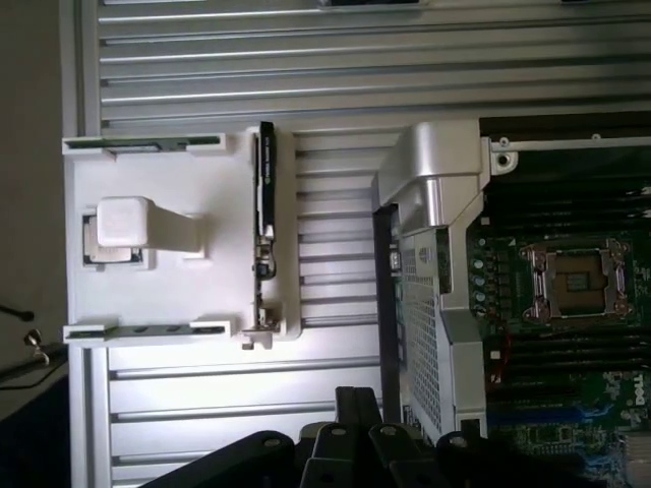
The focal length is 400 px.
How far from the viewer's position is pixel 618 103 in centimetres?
38.4

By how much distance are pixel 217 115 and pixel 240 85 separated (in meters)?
0.036

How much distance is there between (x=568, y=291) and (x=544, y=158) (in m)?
0.173

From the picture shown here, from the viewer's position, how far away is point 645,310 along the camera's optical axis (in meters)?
0.362

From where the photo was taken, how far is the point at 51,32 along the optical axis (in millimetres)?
1281

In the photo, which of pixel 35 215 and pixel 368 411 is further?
pixel 35 215

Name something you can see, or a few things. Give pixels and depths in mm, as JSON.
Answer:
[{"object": "thin dark strip", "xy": [263, 220], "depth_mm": 297}]

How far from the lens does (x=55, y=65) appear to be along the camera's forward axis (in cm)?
127.4

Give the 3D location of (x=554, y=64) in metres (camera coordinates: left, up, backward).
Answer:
(-0.225, 0.180, -0.386)

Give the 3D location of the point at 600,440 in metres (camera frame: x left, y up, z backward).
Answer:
(-0.248, -0.173, -0.356)

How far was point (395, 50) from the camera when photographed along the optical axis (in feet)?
1.266

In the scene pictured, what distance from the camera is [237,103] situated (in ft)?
1.260

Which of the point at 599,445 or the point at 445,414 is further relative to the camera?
the point at 599,445

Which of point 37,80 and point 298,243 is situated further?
point 37,80

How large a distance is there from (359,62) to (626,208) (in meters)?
0.282

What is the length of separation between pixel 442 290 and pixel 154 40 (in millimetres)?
363

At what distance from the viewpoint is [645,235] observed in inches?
14.33

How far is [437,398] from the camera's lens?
23.3 centimetres
